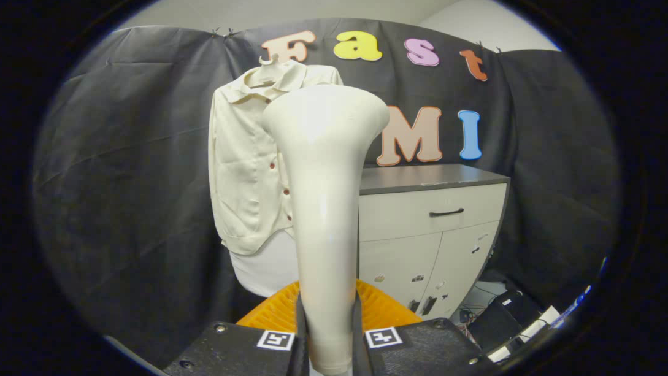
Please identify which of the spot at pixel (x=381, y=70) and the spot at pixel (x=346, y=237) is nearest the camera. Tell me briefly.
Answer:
The spot at pixel (x=346, y=237) is nearer the lens.
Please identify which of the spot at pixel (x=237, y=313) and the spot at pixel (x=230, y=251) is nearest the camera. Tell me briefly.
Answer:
The spot at pixel (x=230, y=251) is nearer the lens.
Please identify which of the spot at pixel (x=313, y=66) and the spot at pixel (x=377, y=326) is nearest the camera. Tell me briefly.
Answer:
The spot at pixel (x=377, y=326) is nearer the lens.
